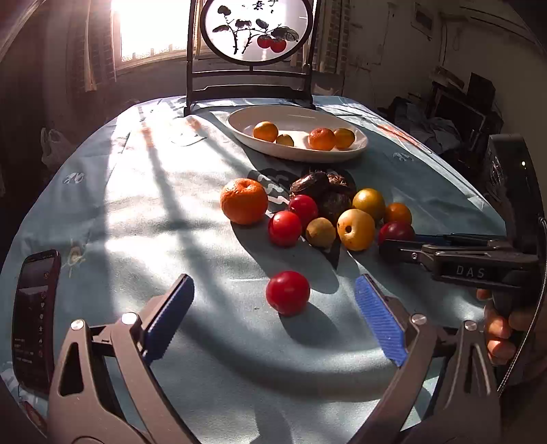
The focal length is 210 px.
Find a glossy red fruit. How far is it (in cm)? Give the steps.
Position in the image: (288, 292)
Edge pixels: (273, 308), (304, 276)
Apparent size = √((304 - 273)² + (308 - 276)²) = 45 px
Actual size ≈ 3.0 cm
Distance = focal length · actual size / apparent size = 210 · 3.0 / 45 = 14.0 cm
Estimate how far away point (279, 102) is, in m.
0.600
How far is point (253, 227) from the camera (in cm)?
20.0
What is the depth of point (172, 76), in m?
0.852
